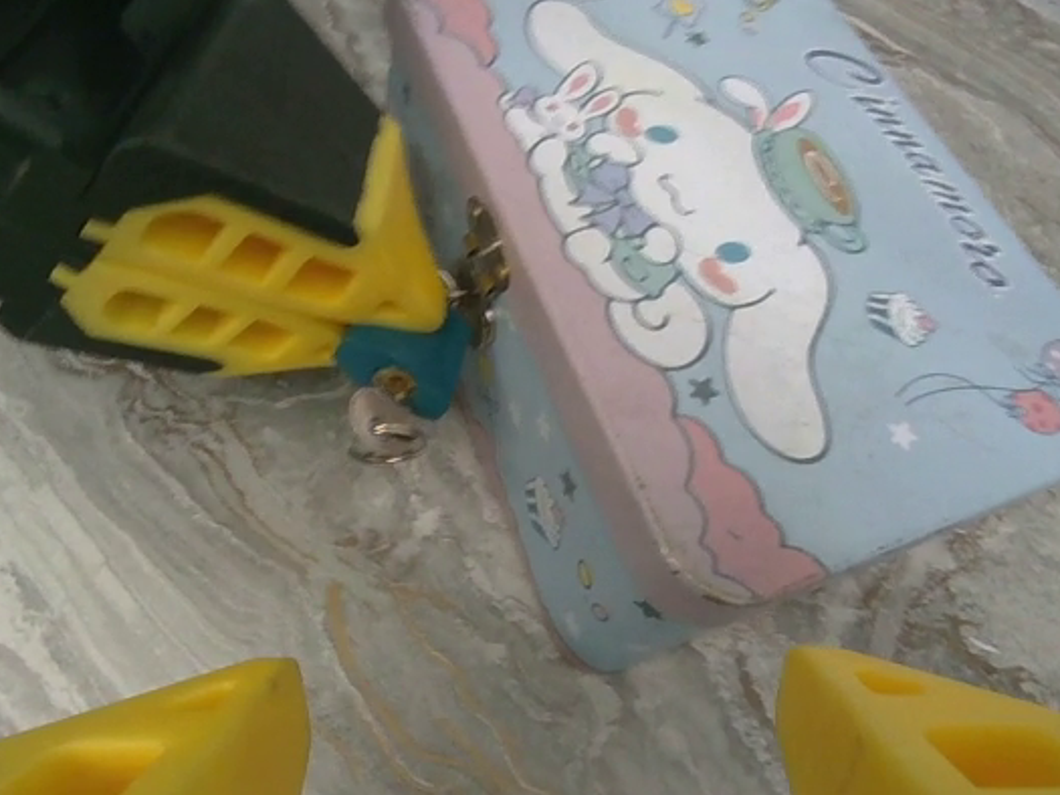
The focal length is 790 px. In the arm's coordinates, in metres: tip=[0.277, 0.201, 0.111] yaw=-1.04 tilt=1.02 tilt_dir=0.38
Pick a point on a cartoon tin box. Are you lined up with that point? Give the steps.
Cartoon tin box: at (780, 356)
Spot straight below the gripper: (438, 782)
Offset right in the picture: about 0.054 m
Offset up in the picture: about 0.069 m
Picture right, in the arm's axes = (cos(yaw), sin(yaw)) = (cos(-1.04), sin(-1.04)) = (0.506, -0.862)
Picture up, in the arm's axes = (-sin(yaw), cos(yaw)) = (0.862, 0.506)
Move = offset right * picture right + offset up * picture up = 0.054 * (0.506, -0.862) + 0.069 * (0.862, 0.506) = (0.087, -0.012) m
Goal = tip + move = (0.277, 0.201) + (0.087, -0.012) = (0.364, 0.189) m
Length of the move = sqrt(0.087^2 + (-0.012)^2) = 0.088 m
Lined up (within 0.02 m)? 0.088 >= 0.02, so no
